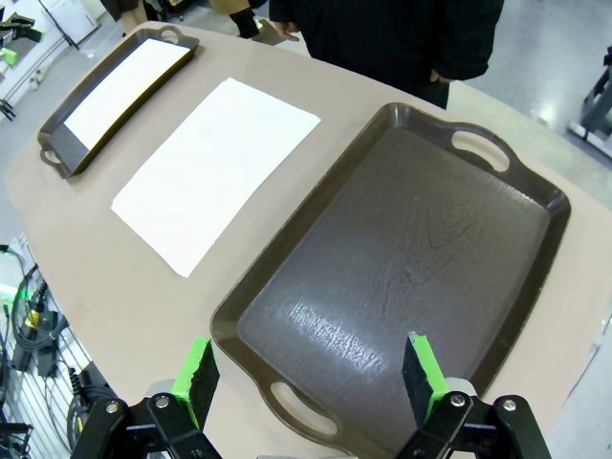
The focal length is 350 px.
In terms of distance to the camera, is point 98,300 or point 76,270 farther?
point 76,270

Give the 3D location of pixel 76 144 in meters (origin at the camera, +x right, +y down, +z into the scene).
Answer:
(-0.483, -0.195, 0.592)

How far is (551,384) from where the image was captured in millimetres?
293

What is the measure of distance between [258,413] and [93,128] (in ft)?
2.064

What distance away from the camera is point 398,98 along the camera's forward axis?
1.560 ft

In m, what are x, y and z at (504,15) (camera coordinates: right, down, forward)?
(1.386, -1.564, 1.782)

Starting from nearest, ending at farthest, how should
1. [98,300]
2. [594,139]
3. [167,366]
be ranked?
1. [167,366]
2. [98,300]
3. [594,139]

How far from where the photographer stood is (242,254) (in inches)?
16.74

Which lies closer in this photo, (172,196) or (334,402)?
(334,402)

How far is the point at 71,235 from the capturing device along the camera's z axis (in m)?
0.504

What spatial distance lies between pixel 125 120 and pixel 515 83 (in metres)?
1.895

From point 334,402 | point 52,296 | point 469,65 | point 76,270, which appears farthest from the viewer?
point 52,296

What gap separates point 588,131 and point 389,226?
176.6cm

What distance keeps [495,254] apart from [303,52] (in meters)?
1.862

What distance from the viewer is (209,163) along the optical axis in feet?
1.623

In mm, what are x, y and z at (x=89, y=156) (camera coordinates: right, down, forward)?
(-409, -153, 545)

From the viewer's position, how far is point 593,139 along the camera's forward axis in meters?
1.302

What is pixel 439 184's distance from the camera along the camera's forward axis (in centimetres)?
40.5

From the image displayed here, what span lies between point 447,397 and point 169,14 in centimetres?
307.7

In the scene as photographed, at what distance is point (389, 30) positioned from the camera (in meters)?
0.538

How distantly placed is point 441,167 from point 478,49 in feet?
0.956

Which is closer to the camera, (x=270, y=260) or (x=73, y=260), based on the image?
(x=270, y=260)

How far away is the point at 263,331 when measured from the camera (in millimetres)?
377
